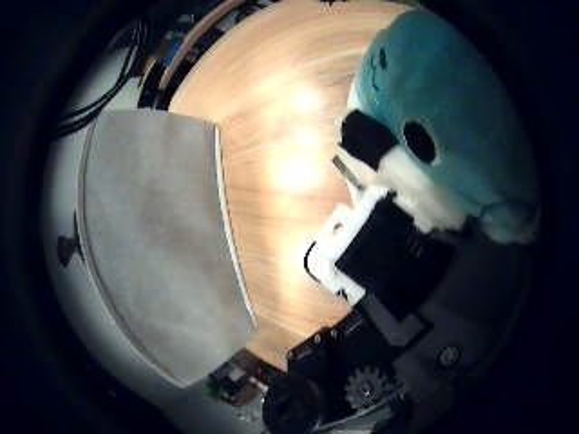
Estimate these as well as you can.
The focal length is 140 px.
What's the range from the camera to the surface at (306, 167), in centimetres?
10 cm
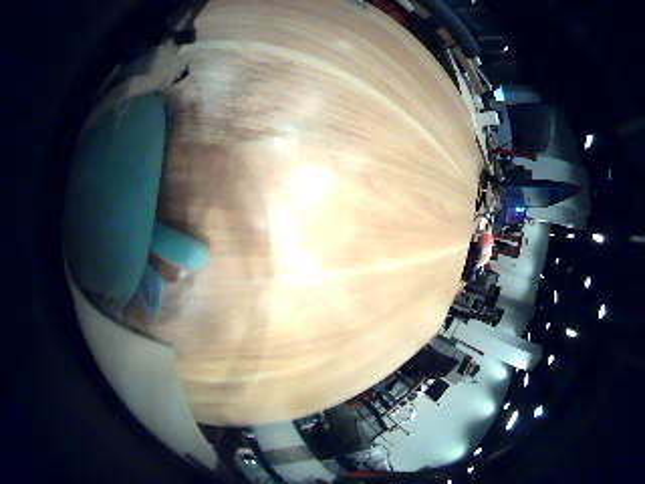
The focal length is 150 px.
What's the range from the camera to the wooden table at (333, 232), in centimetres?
11 cm
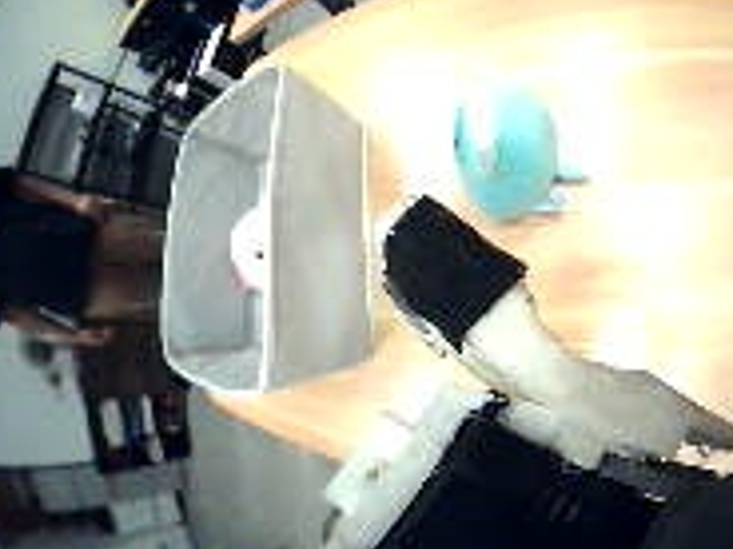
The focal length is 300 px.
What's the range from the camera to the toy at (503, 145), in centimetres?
18 cm
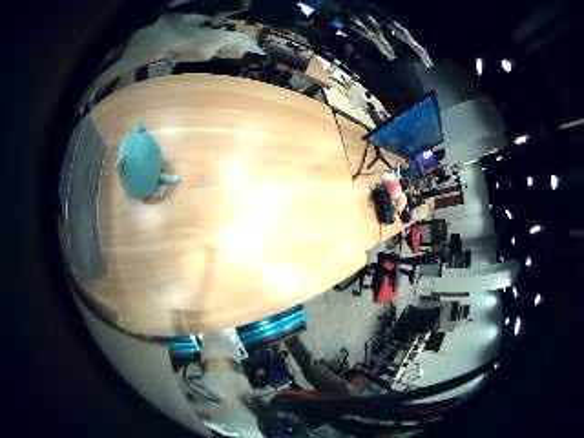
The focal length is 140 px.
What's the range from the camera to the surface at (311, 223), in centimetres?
39 cm
